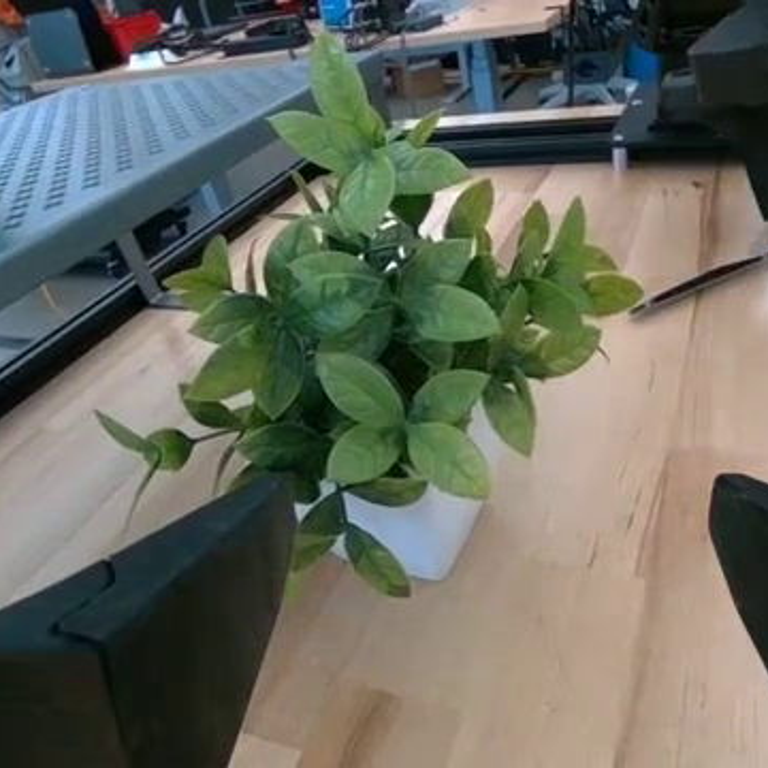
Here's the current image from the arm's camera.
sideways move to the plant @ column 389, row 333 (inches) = left: 1.0
